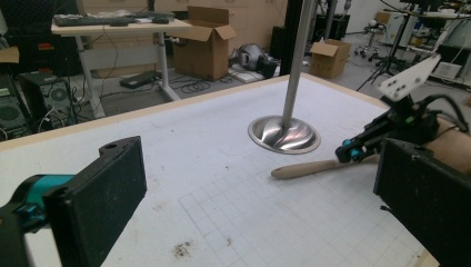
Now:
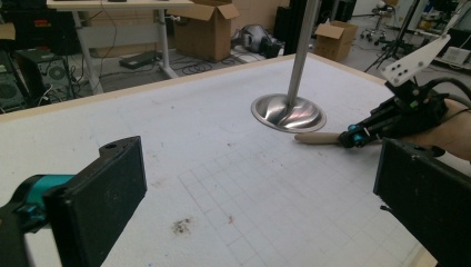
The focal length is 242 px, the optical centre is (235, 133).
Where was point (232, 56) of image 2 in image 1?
[230, 74]
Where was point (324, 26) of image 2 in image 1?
[319, 44]
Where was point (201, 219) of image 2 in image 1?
[201, 242]
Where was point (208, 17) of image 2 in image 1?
[206, 38]
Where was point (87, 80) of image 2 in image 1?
[88, 100]
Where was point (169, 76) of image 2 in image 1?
[168, 95]
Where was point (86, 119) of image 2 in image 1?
[89, 144]
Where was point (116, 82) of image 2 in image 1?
[116, 102]
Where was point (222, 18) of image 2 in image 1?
[220, 38]
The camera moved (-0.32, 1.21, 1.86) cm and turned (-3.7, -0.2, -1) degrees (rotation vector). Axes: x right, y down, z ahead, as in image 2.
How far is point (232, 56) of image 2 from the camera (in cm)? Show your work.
In image 1: (230, 74)
Lens distortion: small
Corrected for the turn = (230, 74) rotated by (3.7, 0.2, 1) degrees = (232, 57)
Parallax in y = 57 - 56 = 1 px, too small to triangulate
Depth by eye ~ 244.6 cm
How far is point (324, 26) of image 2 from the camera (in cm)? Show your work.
In image 1: (319, 44)
Lens distortion: small
Corrected for the turn = (319, 44) rotated by (3.7, 0.2, 1) degrees = (324, 27)
Parallax in y = 27 - 26 = 1 px, too small to triangulate
Depth by eye ~ 250.9 cm
